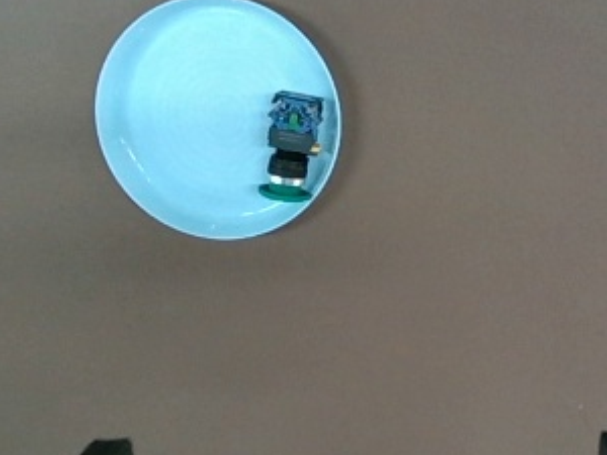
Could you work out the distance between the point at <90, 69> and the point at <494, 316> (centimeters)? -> 36.7
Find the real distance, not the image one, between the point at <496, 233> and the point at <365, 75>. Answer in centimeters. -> 15.7
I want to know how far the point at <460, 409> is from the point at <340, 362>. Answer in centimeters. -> 10.5
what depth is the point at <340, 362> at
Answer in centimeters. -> 65.2
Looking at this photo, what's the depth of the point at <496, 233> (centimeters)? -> 59.4
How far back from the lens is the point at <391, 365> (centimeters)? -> 64.4
